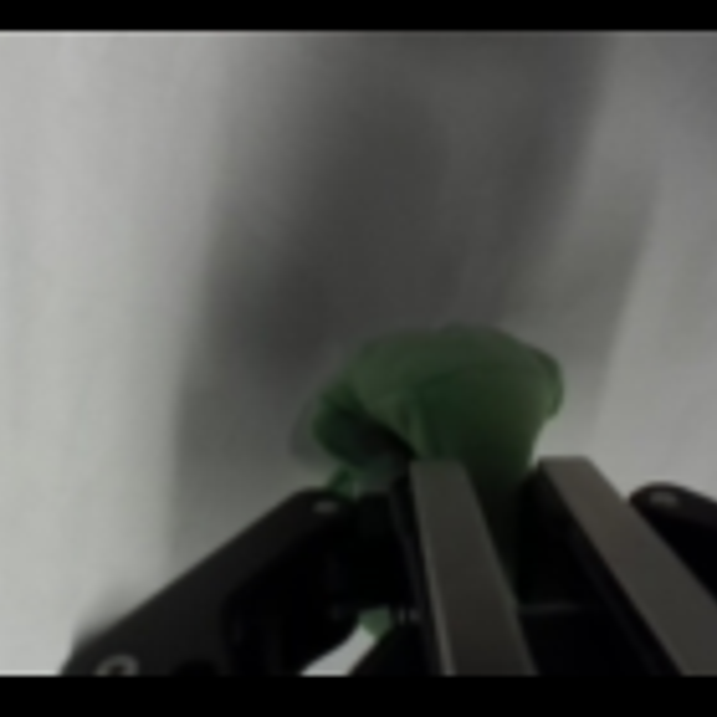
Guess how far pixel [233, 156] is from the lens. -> Along the camera's viewing axis, pixel [233, 156] is 18.4 cm out.
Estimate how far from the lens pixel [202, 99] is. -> The camera sees pixel [202, 99] at a depth of 17.9 cm.
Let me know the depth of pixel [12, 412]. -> Seen from the camera, pixel [12, 412] lies at a depth of 20.1 cm.
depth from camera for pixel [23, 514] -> The distance between the lens and pixel [23, 514] is 21.1 cm.
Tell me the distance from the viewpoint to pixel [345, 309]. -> Seen from the camera, pixel [345, 309] lies at a depth of 20.0 cm.
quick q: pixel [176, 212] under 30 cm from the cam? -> Yes
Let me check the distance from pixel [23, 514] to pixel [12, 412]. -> Measured in 3D, the distance from pixel [23, 514] to pixel [12, 412] is 3.8 cm.
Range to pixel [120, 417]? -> From the viewpoint of this photo, pixel [120, 417] is 20.4 cm away.
